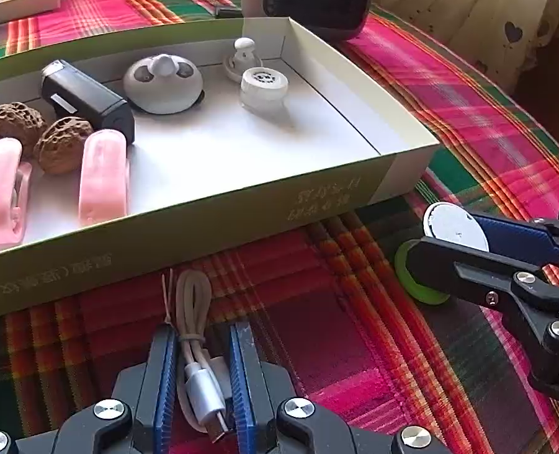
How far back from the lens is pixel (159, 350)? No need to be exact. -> I'd estimate 10 cm.
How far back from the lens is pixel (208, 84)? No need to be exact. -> I'd estimate 23 cm.
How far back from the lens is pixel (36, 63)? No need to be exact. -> I'd estimate 17 cm.
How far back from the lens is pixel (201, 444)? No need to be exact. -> I'd estimate 10 cm.
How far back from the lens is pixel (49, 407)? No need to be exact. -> I'd estimate 10 cm.
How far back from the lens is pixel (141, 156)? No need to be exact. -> I'd estimate 17 cm.
